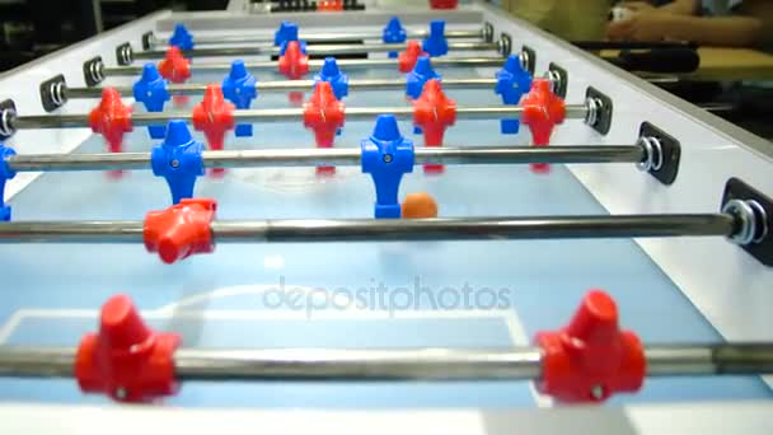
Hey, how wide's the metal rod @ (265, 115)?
1.3 cm.

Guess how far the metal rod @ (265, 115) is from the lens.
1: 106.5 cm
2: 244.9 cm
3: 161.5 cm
1: 106.5 cm

